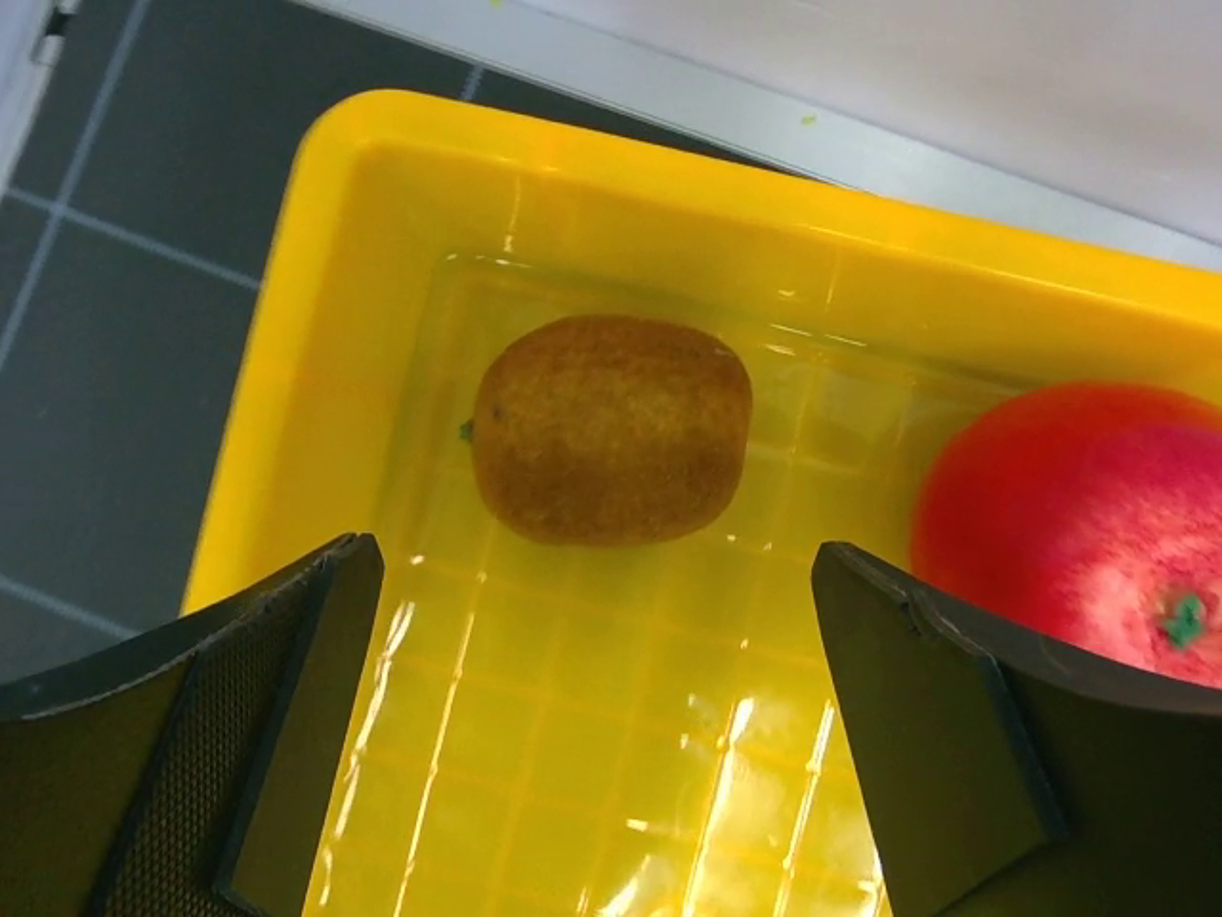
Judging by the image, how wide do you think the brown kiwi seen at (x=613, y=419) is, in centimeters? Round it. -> Roughly 6cm
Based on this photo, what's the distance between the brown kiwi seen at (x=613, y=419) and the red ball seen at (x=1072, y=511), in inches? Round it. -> Roughly 4in
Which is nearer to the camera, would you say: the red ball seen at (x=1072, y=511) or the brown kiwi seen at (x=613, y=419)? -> The red ball
